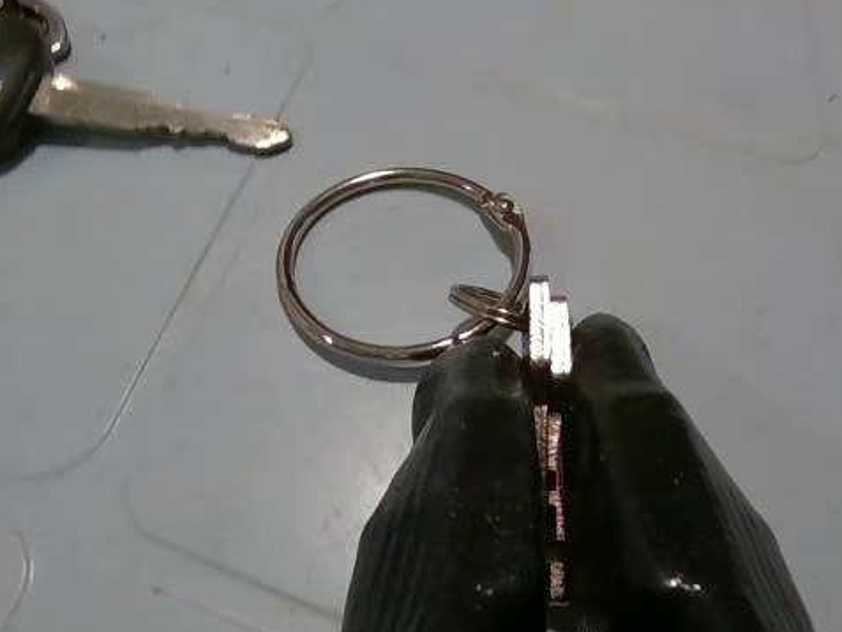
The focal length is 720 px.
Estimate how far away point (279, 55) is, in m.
0.153
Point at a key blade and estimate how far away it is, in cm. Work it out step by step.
Location: (69, 101)
Edges: (36, 95), (289, 148)
Apparent size = √((289 - 36)² + (148 - 95)²) = 258 px
Physical size ≈ 4.8 cm
Distance = focal length · physical size / apparent size = 720 · 4.8 / 258 = 13.4 cm
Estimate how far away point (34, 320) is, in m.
0.117
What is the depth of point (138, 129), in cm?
13.6
